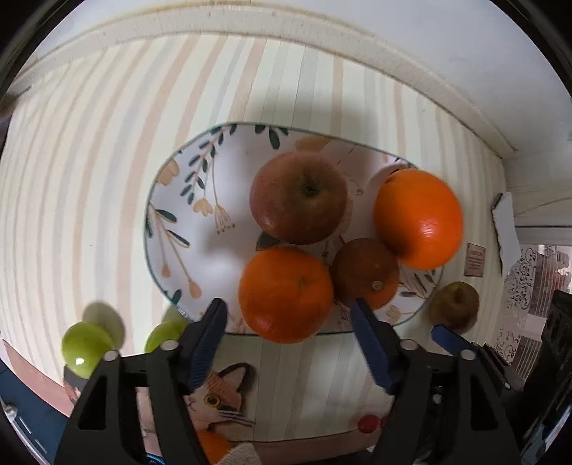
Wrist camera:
Measured from the camera, the closer of the spot at (164, 108) and the spot at (307, 234) is the spot at (307, 234).
The spot at (340, 262) lies at roughly 0.150 m from the camera.
Of the spot at (301, 257) and the spot at (154, 324), the one farther from the camera is the spot at (154, 324).
